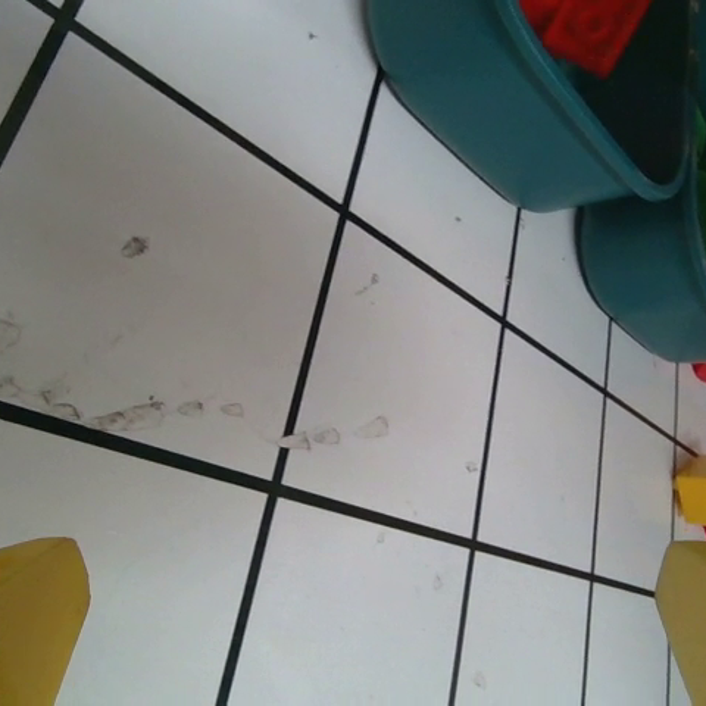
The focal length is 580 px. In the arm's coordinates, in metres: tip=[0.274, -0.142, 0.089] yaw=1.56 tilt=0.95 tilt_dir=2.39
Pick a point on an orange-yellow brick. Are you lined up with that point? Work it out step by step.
Orange-yellow brick: at (705, 484)
Spot straight below the gripper: (157, 527)
Gap right in the image: about 0.337 m
Gap up in the image: about 0.002 m
Image right, in the arm's axes = (cos(yaw), sin(yaw)) = (cos(1.56), sin(1.56)) = (0.011, 1.000)
Image up, in the arm's axes = (-sin(yaw), cos(yaw)) = (-1.000, 0.011)
Move = gap right * image right + gap up * image up = 0.337 * (0.011, 1.000) + 0.002 * (-1.000, 0.011) = (0.002, 0.337) m
Target = tip + move = (0.274, -0.142) + (0.002, 0.337) = (0.276, 0.195) m
Length of the move = sqrt(0.002^2 + 0.337^2) = 0.337 m
Lined up (within 0.02 m)? 0.337 >= 0.02, so no
